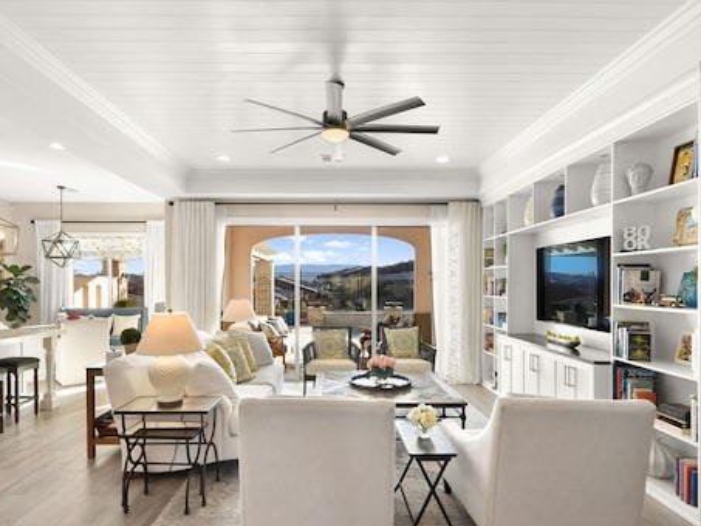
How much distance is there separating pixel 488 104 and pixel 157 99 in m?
2.60

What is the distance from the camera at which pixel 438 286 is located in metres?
7.43

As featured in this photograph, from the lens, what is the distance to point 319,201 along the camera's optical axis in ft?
24.4

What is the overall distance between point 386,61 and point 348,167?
3139 mm

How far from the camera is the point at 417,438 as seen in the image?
9.54 ft

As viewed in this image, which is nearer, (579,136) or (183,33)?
(183,33)

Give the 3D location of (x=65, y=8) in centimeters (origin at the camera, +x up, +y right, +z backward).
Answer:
(130, -147, -276)

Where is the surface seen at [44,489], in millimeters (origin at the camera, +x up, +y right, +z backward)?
(-1491, -2015, -3370)

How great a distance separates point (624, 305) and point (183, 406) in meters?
3.12

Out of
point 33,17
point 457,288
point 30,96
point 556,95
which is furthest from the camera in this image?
point 457,288

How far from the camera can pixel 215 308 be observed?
700cm

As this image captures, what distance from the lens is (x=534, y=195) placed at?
5572 millimetres

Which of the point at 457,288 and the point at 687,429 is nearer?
the point at 687,429

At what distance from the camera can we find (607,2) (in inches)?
111

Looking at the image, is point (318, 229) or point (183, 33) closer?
point (183, 33)

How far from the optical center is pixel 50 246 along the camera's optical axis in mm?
8131

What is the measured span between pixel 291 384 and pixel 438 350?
6.79 feet

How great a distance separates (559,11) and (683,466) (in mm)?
2697

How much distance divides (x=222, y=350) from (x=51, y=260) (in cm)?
484

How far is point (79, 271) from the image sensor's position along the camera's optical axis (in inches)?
334

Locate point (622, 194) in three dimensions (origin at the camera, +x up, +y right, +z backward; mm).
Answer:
(500, 1997, -4011)

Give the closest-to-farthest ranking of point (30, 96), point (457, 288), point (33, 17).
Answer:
1. point (33, 17)
2. point (30, 96)
3. point (457, 288)

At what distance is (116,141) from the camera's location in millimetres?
4552
